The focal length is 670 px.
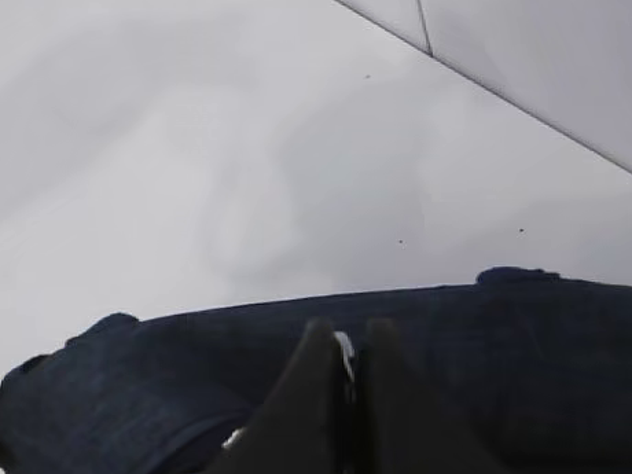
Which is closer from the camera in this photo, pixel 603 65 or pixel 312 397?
pixel 312 397

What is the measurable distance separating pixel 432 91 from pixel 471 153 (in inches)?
2.39

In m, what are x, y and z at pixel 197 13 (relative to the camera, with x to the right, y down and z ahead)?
(-0.100, -0.190, 0.576)

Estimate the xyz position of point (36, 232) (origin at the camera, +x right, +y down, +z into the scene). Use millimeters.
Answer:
(-202, -3, 505)

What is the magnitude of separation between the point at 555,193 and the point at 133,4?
1.351 feet

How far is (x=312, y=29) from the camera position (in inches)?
20.66

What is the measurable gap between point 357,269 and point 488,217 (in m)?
0.09

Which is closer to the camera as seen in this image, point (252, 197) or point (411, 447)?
point (411, 447)

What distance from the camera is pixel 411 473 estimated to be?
0.07 meters

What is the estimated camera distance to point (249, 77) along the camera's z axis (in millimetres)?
519

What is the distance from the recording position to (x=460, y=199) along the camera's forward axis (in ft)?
1.35

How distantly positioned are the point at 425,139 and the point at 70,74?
32.1cm

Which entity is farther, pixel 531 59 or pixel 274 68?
pixel 274 68

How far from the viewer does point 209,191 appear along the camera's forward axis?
1.559 ft

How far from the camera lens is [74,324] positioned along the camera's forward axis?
0.45 meters

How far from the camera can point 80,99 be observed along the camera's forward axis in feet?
1.85

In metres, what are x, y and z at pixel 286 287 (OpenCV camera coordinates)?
(-0.018, 0.031, 0.418)

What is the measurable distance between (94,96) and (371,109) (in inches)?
9.40

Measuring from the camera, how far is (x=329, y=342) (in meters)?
0.11

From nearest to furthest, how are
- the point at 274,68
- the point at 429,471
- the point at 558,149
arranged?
the point at 429,471
the point at 558,149
the point at 274,68

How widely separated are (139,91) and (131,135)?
4.5cm

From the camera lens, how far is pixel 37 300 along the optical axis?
473 mm

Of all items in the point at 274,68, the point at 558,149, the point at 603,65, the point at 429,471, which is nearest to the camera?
the point at 429,471
